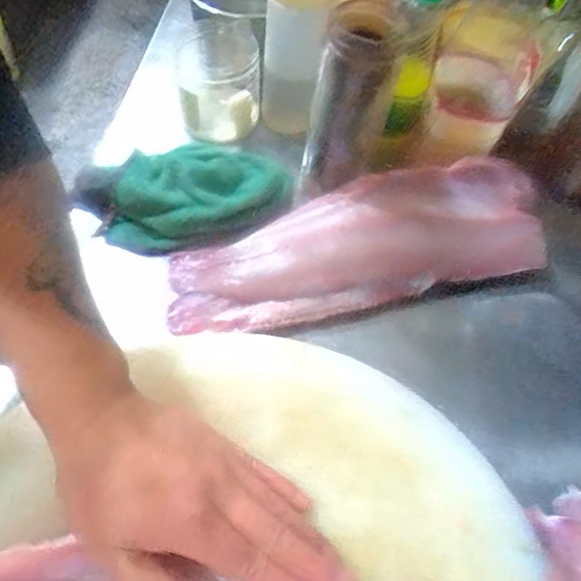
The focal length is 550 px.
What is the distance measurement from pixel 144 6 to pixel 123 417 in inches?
91.49

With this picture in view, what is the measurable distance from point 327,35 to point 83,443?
31.6 cm

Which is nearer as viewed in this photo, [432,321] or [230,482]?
[230,482]

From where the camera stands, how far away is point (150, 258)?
49.8cm

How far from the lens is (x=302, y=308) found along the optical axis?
45.2 cm

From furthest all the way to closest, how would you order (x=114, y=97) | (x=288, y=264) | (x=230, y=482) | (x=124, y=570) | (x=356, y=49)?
(x=114, y=97) > (x=288, y=264) > (x=356, y=49) > (x=230, y=482) > (x=124, y=570)

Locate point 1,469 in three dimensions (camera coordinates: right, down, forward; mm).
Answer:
(-187, 115, 358)

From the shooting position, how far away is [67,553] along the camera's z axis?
1.066ft

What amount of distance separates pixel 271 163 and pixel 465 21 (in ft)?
0.89

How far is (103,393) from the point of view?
30.8 cm

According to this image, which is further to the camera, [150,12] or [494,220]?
[150,12]

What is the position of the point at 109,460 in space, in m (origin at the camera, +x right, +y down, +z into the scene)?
(-0.095, 0.089, 0.290)

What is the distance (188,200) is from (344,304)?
0.16 metres

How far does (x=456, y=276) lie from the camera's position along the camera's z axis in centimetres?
48.4

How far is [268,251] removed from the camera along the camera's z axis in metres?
0.47

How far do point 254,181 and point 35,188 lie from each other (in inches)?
9.96

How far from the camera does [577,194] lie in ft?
1.80

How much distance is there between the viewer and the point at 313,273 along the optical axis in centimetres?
45.9

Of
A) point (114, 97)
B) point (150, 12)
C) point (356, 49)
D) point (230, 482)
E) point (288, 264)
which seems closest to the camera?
point (230, 482)

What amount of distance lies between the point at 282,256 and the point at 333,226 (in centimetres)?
5.1

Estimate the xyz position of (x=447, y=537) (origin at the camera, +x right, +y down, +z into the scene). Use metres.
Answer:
(0.099, 0.156, 0.351)

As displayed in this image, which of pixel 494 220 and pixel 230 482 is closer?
pixel 230 482

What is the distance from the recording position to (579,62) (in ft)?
1.64
